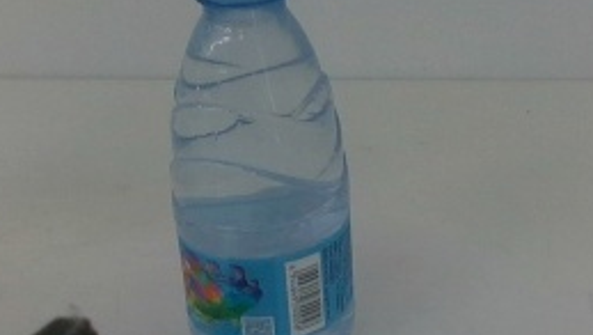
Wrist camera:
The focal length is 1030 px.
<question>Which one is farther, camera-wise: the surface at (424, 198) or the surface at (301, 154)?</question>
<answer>The surface at (424, 198).</answer>
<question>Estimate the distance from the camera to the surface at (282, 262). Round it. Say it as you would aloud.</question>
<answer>Thirty-seven centimetres.</answer>
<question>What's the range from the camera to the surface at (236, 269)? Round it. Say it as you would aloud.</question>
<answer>Thirty-seven centimetres.</answer>
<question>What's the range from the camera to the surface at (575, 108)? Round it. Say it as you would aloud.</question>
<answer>Sixty centimetres.</answer>
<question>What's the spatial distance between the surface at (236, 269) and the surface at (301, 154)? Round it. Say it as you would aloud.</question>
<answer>Five centimetres.</answer>
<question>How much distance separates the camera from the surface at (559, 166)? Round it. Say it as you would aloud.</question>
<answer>Fifty-four centimetres.</answer>
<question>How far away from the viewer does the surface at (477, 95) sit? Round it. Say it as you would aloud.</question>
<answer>Sixty-two centimetres.</answer>
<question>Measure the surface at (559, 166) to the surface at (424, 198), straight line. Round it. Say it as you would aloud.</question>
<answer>Eight centimetres.</answer>
